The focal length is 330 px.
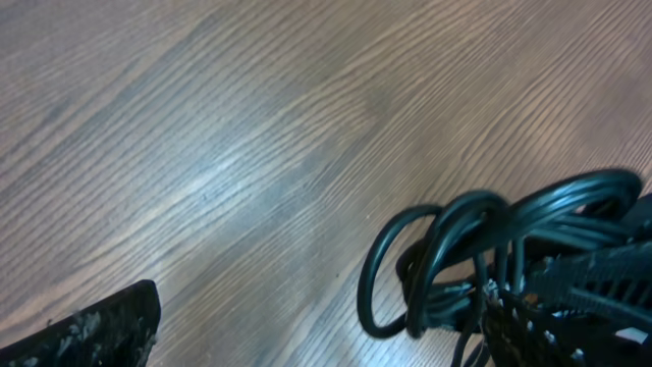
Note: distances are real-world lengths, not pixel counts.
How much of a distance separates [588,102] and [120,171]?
1.898ft

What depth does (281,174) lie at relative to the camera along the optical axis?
1.082 ft

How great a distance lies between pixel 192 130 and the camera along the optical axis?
313mm

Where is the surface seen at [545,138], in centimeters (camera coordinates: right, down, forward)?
(28.3, -6.0, 42.6)

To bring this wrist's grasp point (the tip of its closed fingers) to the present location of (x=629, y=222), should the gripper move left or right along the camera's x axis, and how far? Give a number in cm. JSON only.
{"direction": "right", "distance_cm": 11.3}

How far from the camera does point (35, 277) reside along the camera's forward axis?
0.873 feet

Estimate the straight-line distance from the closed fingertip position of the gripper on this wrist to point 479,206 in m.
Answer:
0.061

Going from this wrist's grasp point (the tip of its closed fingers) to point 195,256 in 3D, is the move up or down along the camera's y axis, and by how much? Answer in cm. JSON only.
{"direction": "down", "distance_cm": 3.2}

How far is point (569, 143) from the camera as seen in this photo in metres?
0.435

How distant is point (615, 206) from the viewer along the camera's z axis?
0.392ft

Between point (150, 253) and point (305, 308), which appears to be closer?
point (150, 253)

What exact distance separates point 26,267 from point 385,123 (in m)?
0.351

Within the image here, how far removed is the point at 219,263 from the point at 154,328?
0.220 metres

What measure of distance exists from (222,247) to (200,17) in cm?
22.8

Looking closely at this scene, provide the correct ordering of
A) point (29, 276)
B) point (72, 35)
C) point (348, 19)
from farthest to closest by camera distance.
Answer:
point (348, 19)
point (72, 35)
point (29, 276)

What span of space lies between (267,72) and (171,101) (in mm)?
97

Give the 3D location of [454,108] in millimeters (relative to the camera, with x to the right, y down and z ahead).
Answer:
(153, -90, 395)

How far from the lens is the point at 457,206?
0.377 feet

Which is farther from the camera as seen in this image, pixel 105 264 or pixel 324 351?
pixel 324 351

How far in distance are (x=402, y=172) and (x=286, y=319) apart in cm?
19.3

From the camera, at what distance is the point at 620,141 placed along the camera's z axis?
1.512 feet

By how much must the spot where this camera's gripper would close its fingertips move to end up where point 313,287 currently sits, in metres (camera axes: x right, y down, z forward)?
(-0.012, 0.068, 0.228)

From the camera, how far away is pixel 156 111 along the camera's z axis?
0.307 m

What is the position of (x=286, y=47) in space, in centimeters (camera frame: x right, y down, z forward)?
(-4.3, -14.4, 34.9)

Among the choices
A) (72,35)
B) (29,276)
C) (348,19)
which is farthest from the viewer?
(348,19)

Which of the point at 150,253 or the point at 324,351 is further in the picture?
the point at 324,351

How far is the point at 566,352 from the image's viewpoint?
0.209 feet
